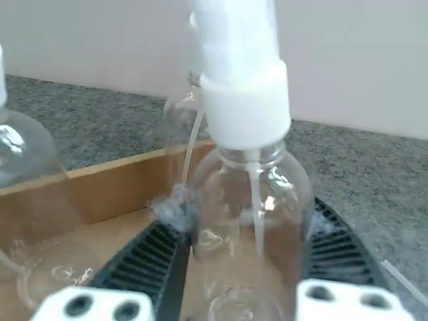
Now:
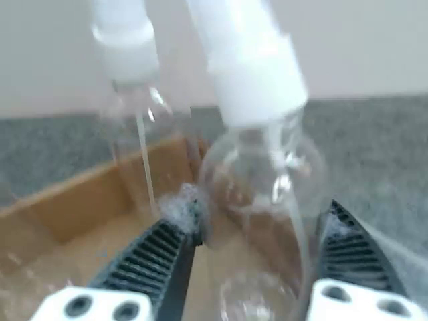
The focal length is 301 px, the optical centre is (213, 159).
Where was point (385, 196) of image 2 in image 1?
[421, 250]
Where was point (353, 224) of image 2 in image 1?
on the gripper
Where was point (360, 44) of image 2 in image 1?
[415, 90]
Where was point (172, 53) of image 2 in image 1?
hidden
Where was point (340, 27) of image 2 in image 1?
[401, 70]
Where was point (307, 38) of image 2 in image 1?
[366, 72]
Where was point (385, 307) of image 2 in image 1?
on the gripper
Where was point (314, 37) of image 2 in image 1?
[373, 73]
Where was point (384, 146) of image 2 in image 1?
[423, 198]
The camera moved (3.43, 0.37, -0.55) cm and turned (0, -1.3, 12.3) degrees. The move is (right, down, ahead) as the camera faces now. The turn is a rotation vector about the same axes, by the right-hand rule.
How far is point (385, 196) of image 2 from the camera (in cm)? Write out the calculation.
Same point in image 1: (421, 250)
Lens distortion: small
With the camera's turn undone = (421, 250) rotated by (0, 1.3, -12.3) degrees = (446, 204)
Disparity in x = 446 - 385 = 61 px
Pixels from centre = 446 - 213 = 233 px
Depth = (focal length × move right - pixels from centre × move ahead) / disparity = (301 × 3.43 - 233 × (-0.55)) / 61 = (1032.43 - (-128.15)) / 61 = 1160.58 / 61 = 19.0 cm
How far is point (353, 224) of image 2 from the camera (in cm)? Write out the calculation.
Same point in image 1: it moves with the camera, so can't triangulate
Estimated depth ≈ 9.6 cm
